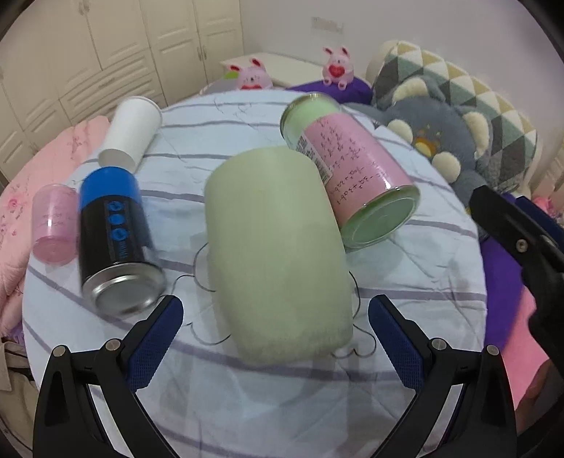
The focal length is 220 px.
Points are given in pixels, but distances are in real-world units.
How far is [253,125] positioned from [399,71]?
0.746 m

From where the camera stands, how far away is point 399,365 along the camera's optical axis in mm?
71

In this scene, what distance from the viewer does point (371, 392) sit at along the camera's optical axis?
4.22 inches

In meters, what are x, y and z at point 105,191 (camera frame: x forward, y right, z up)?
(0.129, -0.133, 0.029)

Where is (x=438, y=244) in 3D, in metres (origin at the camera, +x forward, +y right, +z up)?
(0.165, 0.140, -0.013)

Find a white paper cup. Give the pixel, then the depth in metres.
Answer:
(132, 132), 0.196 metres

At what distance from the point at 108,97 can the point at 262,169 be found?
185.2 centimetres

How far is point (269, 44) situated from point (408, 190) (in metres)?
1.793

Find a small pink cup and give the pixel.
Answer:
[53,222]

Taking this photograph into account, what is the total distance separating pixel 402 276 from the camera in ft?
0.496

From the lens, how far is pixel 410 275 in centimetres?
15.1

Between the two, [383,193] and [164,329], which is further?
[383,193]

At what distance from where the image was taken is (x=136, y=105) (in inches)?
7.89

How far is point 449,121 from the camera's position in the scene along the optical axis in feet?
1.535

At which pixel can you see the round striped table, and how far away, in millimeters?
(279,404), 106 millimeters

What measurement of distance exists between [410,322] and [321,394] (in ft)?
0.248

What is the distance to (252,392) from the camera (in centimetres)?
11.0

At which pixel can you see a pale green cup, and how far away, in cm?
(275, 248), 9.5 cm

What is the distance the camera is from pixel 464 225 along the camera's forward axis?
0.178 m

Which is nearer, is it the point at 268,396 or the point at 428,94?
the point at 268,396

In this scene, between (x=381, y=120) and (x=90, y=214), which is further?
(x=381, y=120)
